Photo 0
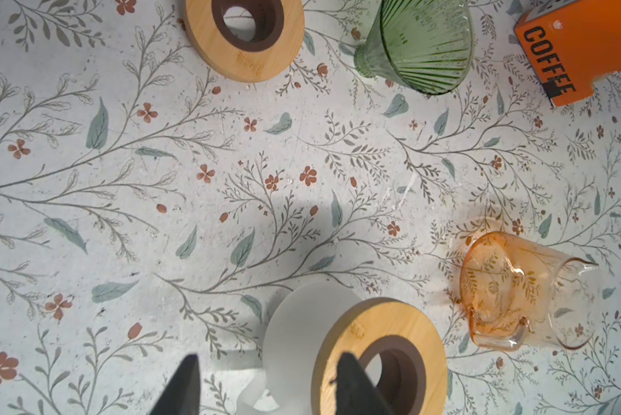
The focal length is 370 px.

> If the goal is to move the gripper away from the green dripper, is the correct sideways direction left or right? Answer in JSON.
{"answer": "left"}
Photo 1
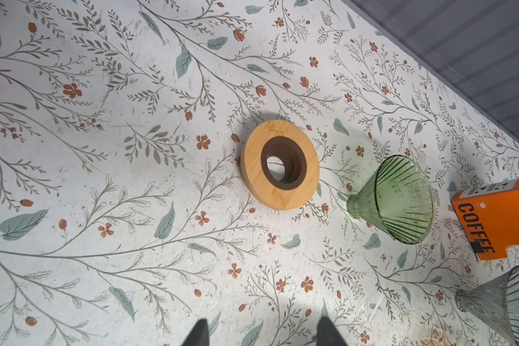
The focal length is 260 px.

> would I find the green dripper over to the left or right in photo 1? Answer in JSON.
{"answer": "right"}
